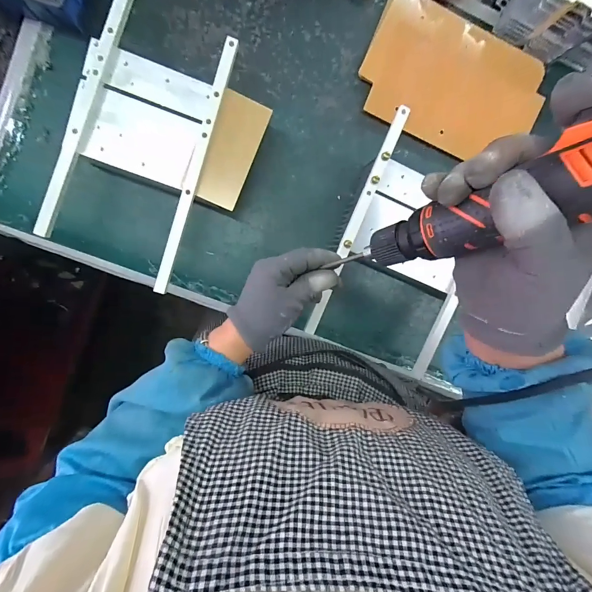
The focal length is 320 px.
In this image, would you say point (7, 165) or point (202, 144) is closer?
point (202, 144)

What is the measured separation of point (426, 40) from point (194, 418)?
52.0 centimetres

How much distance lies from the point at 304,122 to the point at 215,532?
44.3 cm

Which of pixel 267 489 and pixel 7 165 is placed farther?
pixel 7 165

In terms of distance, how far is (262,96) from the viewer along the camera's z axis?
421 millimetres

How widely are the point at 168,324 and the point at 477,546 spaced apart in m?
1.198

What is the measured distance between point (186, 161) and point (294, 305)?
0.206 meters

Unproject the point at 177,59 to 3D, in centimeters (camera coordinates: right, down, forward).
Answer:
(-15.0, -29.9, 40.8)

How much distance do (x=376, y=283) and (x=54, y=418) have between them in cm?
95.7

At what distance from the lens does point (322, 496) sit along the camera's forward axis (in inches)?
6.96

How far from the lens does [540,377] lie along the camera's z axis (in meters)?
0.212

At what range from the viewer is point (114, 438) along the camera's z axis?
27.8 cm

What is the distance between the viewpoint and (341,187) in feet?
1.457

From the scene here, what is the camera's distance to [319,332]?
1.517 ft

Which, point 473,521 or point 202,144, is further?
point 202,144

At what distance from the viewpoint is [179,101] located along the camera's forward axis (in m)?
0.360

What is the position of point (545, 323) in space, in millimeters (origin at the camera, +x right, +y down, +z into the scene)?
(152, 17, 197)

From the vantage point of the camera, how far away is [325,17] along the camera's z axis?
0.418 meters

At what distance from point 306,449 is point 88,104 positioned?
1.357ft

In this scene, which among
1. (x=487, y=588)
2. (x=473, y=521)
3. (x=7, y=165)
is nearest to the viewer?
(x=487, y=588)

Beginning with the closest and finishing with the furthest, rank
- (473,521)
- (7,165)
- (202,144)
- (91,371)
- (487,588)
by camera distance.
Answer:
(487,588)
(473,521)
(202,144)
(7,165)
(91,371)

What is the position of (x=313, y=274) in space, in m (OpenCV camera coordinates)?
(0.018, -0.022, 0.331)

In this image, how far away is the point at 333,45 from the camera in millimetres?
424
